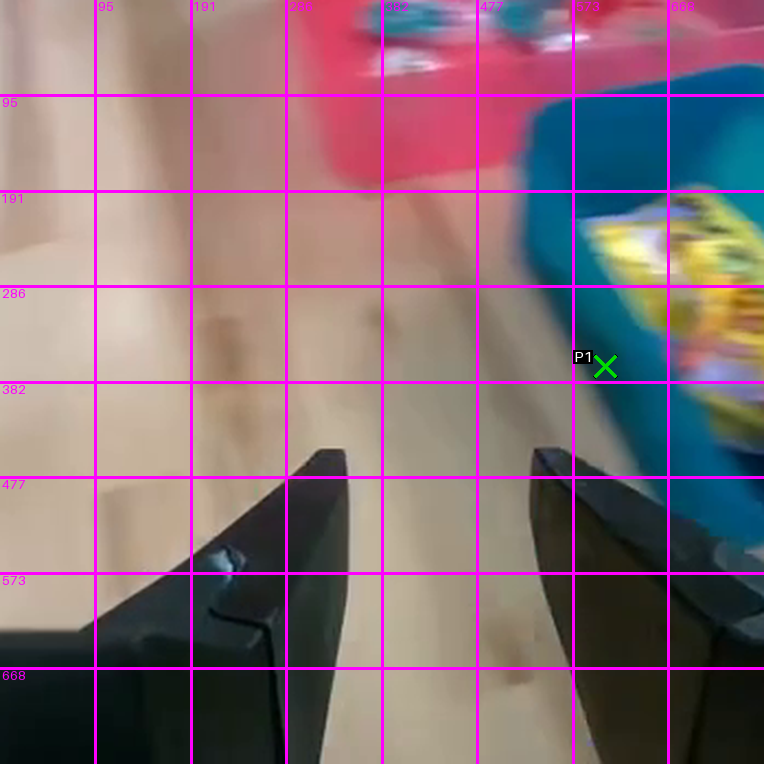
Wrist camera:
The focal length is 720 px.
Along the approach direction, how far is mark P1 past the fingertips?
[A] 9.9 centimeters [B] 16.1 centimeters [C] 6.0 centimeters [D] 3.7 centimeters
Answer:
[B]
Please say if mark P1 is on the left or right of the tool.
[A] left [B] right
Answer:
[B]
